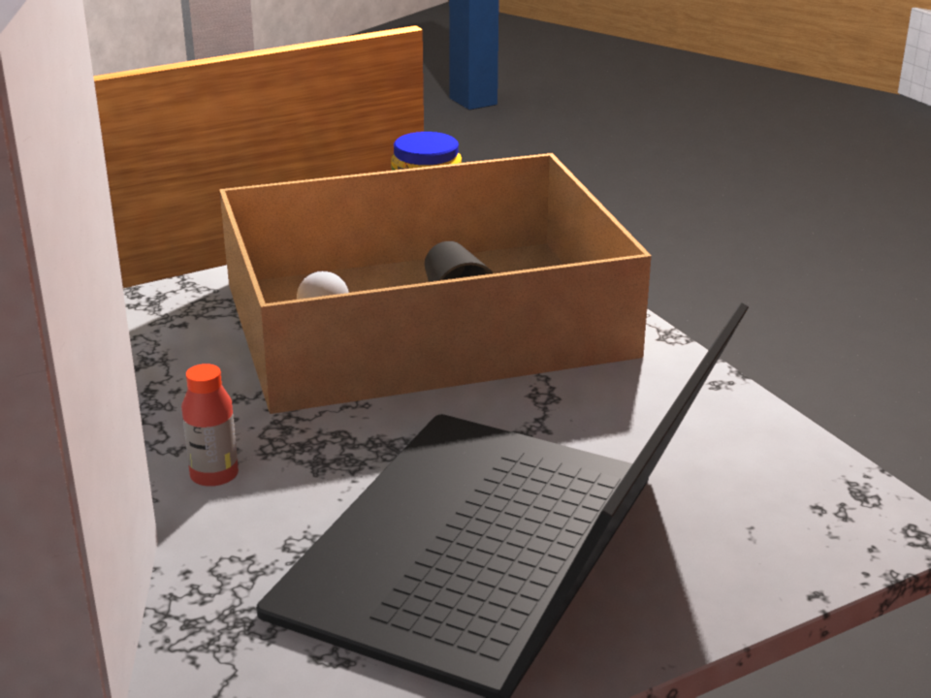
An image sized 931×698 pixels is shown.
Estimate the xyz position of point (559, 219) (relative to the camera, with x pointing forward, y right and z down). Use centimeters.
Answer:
(161.7, 11.3, -15.6)

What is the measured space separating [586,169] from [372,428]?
2.516 meters

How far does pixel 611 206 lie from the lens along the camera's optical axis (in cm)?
349.9

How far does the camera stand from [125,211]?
1772mm

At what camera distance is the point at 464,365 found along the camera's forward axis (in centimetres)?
137.1

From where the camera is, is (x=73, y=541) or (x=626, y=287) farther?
(x=626, y=287)

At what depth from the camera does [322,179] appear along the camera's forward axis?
1549mm

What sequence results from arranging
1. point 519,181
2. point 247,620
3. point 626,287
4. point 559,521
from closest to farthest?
point 247,620
point 559,521
point 626,287
point 519,181

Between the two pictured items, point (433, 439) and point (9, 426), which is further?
point (433, 439)

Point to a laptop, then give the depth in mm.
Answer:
(469,548), 1126 mm

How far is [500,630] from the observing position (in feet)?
3.396

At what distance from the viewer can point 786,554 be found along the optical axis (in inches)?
44.84

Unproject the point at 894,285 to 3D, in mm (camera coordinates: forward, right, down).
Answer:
(3098, 989, -146)

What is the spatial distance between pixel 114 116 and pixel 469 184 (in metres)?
0.473

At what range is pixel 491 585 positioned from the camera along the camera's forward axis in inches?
42.64

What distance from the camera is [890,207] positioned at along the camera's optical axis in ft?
11.448

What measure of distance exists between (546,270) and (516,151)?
2.541 m

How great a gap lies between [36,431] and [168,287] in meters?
0.773
